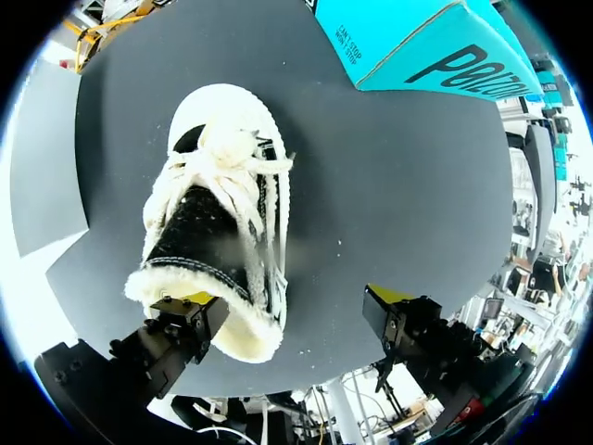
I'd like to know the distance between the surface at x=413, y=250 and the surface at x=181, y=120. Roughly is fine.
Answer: 28cm.
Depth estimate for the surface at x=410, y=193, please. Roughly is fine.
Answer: 20cm.
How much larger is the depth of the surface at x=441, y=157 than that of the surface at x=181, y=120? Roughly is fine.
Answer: 9cm.
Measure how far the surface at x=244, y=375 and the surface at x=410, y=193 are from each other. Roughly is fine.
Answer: 35cm.
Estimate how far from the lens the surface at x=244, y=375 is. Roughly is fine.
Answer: 23cm.
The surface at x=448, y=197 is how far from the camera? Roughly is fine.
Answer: 21cm.
